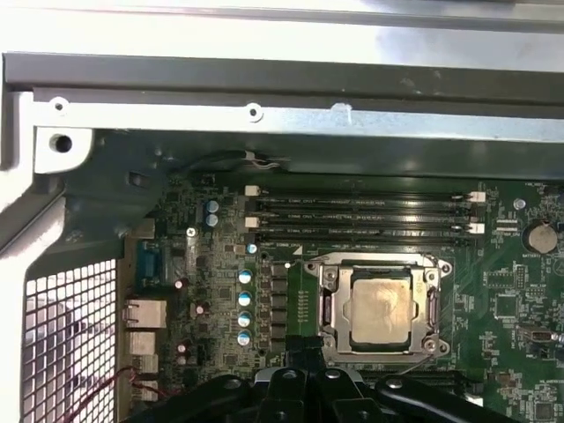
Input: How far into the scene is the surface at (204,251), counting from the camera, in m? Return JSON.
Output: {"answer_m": 0.238}
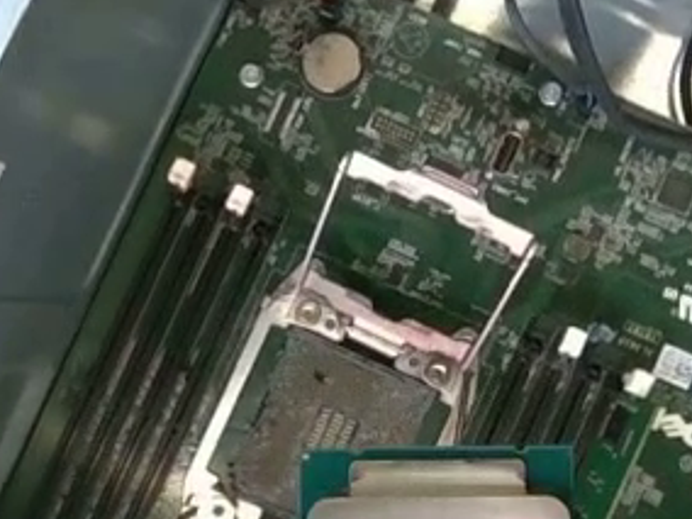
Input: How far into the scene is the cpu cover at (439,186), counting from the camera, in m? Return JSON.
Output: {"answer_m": 0.316}
